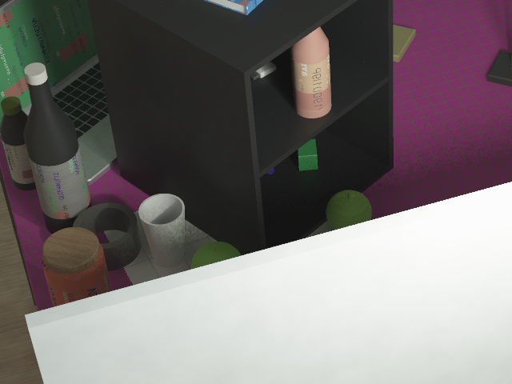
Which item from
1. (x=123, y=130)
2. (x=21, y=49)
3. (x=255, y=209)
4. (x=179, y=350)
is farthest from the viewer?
(x=21, y=49)

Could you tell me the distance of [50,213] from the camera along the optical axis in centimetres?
208.0

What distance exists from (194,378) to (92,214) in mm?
569

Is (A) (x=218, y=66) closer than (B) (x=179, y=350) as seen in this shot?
No

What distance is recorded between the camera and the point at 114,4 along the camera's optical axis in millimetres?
1909

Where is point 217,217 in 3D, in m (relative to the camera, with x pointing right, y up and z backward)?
(-0.058, -0.037, -2.035)

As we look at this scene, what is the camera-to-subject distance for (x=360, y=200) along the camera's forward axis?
2.034 meters

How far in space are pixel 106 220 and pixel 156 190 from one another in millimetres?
94

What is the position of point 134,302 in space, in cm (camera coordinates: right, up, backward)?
(-12.9, -11.7, -145.3)

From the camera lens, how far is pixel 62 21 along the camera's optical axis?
7.612 ft

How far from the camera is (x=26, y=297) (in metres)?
3.014

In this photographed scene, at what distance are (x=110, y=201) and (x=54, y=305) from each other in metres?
0.280

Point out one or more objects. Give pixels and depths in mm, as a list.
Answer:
- USB stick (263, 70): 2043 mm
- jar (74, 266): 1856 mm

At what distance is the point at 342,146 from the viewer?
2197 millimetres

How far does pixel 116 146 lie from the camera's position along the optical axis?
214.8 centimetres

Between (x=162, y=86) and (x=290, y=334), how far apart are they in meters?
0.516

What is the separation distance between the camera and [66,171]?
2020mm

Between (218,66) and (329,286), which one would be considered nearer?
(329,286)
